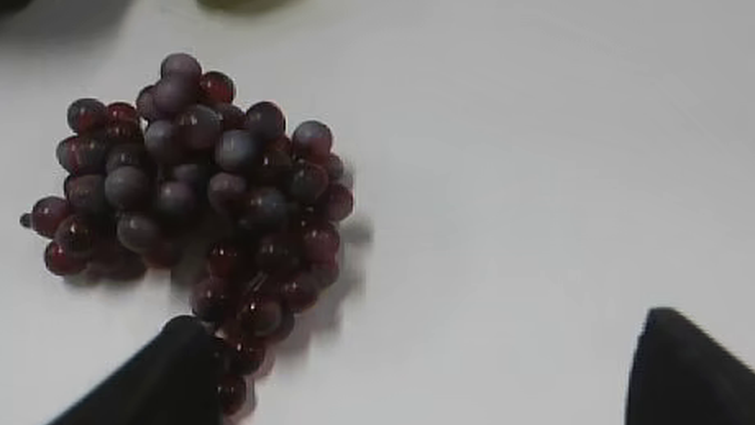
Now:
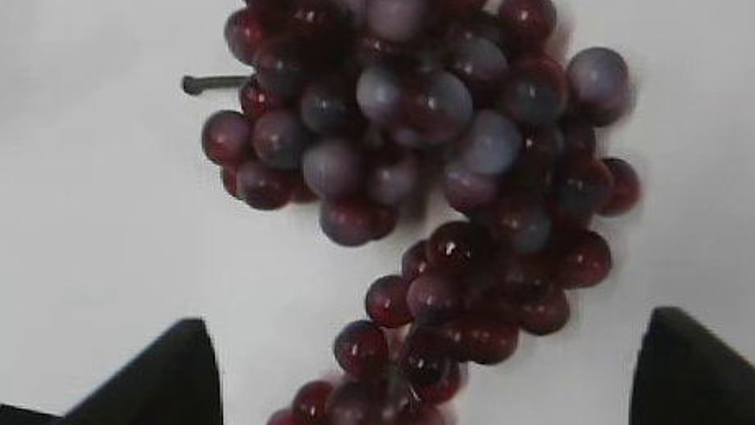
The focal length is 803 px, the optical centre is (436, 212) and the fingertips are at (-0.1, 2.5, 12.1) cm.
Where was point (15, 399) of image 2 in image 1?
out of view
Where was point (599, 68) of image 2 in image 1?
[312, 129]
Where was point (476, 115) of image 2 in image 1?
[224, 130]
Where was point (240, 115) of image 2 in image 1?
[63, 200]
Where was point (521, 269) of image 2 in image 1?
[270, 242]
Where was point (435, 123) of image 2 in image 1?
[196, 133]
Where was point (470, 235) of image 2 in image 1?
[235, 241]
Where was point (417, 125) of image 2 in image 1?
[185, 144]
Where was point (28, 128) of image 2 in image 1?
out of view
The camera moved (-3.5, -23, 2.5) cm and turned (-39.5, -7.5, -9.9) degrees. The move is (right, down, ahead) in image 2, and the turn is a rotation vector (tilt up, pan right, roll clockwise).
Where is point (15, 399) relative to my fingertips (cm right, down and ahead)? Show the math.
Match in image 1: out of view, so can't triangulate
Estimated depth ≈ 31.6 cm
Right of the camera ≈ -16.4 cm
Down from the camera ≈ 7.3 cm
Offset = (right, down, depth) - fingertips = (-16.4, 7.3, 31.6) - (-0.1, 2.5, 12.1) = (-16.3, 4.8, 19.5) cm
If I closed now, would that point be between the fingertips? no
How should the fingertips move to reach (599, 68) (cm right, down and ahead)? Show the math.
Match in image 1: (312, 129)
Lens distortion: small
With the camera's turn undone = (312, 129) rotated by (39.5, 7.5, 9.9) degrees = (479, -616)
Disparity in y = -616 - 68 = -684 px
Pixels from centre = -616 - 212 = -828 px
Depth = (focal length · move down - pixels from centre · move ahead) / disparity = (803 · (-23) - (-828) · 2.5) / (-684) = (-18469 - (-2070)) / (-684) = -16399 / (-684) = 24.0 cm
Right of the camera = (x - centre x) · depth / focal length = (599 - 436) · 24.0 / 803 = 4.9 cm
Down from the camera = (y - centre y) · depth / focal length = (68 - 212) · 24.0 / 803 = -4.3 cm
Offset = (right, down, depth) - fingertips = (4.9, -4.3, 24.0) - (-0.1, 2.5, 12.1) = (5.0, -6.8, 11.9) cm
If I closed now, would that point be between the fingertips? no
